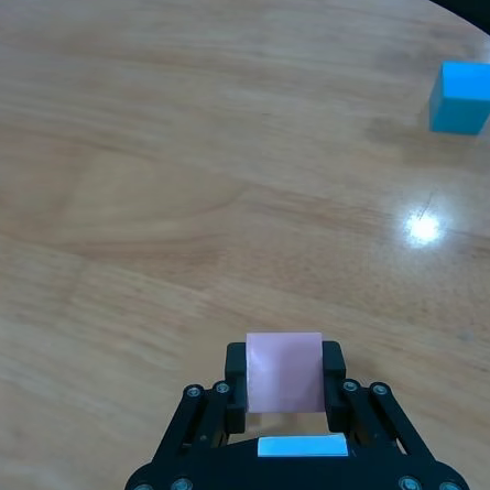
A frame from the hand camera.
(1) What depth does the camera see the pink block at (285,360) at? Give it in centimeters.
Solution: It's about 16.5 cm away.
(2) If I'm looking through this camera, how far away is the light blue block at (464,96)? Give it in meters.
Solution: It's about 0.250 m away.
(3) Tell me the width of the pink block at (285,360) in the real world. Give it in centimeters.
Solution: Just about 2.8 cm.
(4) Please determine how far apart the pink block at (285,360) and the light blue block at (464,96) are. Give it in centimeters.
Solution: Just about 19.0 cm.
